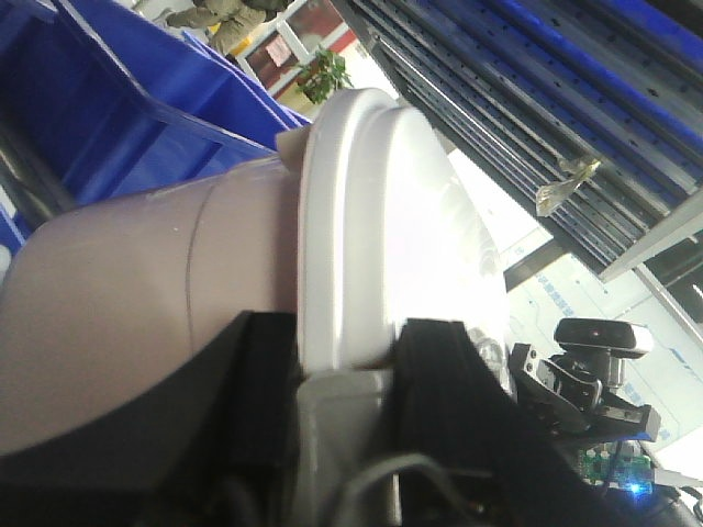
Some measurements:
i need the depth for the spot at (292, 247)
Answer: It's roughly 12 cm from the lens.
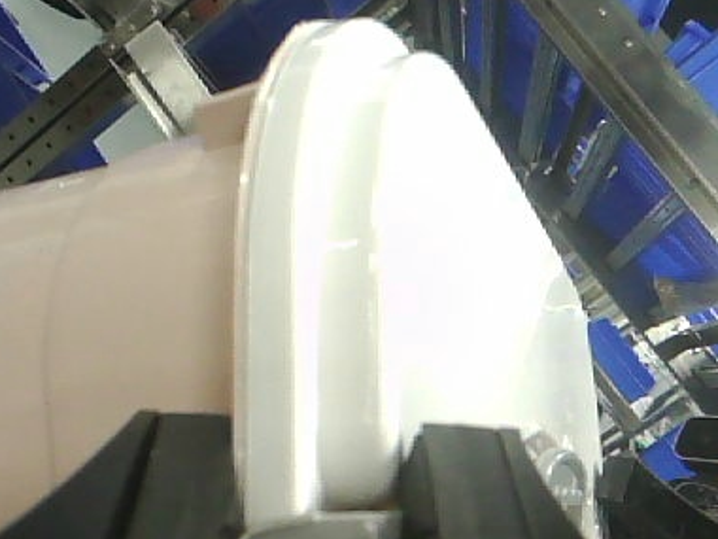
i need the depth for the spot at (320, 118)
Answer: It's roughly 12 cm from the lens.
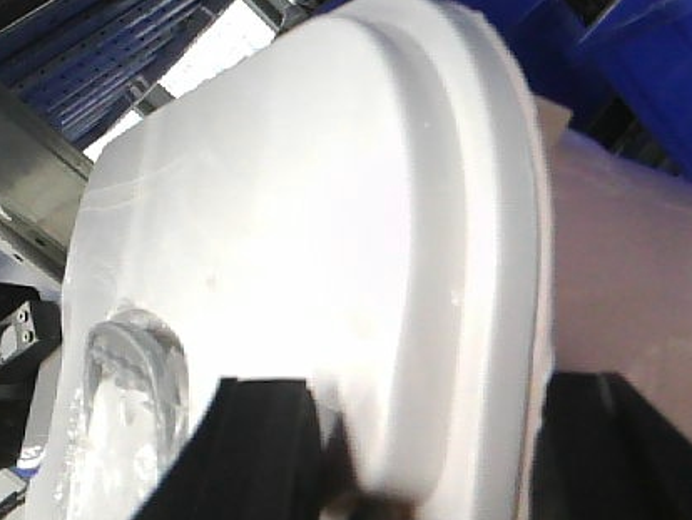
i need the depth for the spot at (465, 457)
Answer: It's roughly 11 cm from the lens.
